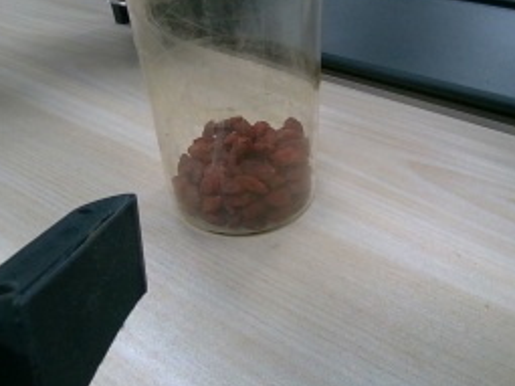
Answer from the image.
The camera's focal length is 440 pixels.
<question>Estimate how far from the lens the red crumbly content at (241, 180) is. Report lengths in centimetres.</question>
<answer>16.4 centimetres</answer>
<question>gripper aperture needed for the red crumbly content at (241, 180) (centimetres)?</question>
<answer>5.2 centimetres</answer>
